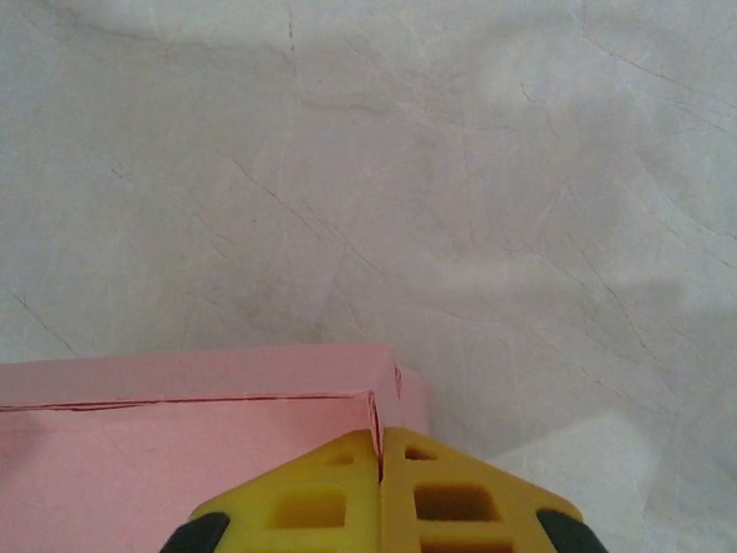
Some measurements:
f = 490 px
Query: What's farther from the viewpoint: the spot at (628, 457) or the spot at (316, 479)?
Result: spot at (628, 457)
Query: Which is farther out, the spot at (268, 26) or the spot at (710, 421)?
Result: spot at (268, 26)
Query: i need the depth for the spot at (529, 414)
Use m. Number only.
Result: 0.200
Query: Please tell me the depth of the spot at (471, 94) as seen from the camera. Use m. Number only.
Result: 0.229
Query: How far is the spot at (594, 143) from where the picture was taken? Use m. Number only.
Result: 0.216
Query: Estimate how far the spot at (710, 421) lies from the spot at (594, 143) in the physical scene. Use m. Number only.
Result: 0.123
